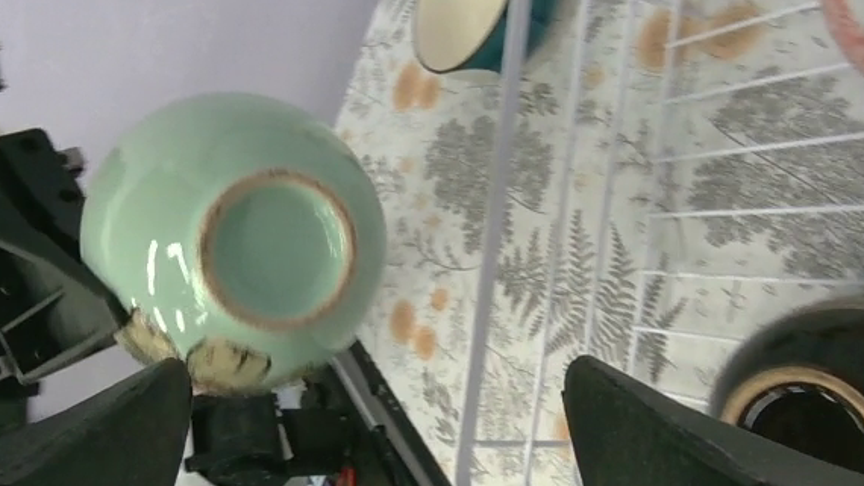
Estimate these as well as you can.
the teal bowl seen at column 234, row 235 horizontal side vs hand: left
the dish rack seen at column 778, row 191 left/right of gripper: right
